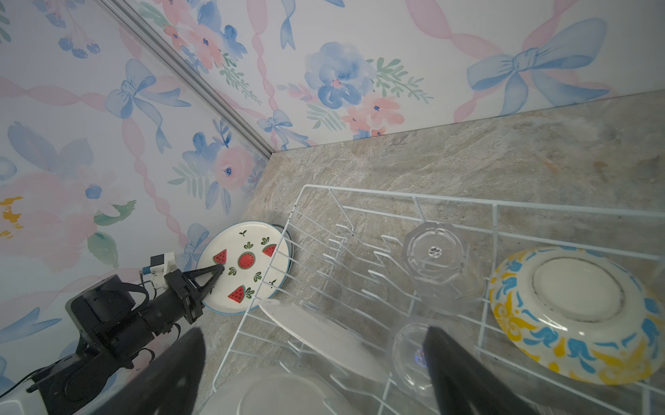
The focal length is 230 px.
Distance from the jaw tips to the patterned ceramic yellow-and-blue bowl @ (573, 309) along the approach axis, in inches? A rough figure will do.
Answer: 3
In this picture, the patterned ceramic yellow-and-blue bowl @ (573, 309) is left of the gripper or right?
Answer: right
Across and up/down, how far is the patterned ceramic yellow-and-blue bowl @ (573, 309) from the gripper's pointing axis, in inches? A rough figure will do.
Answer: 9 to the right, 3 down
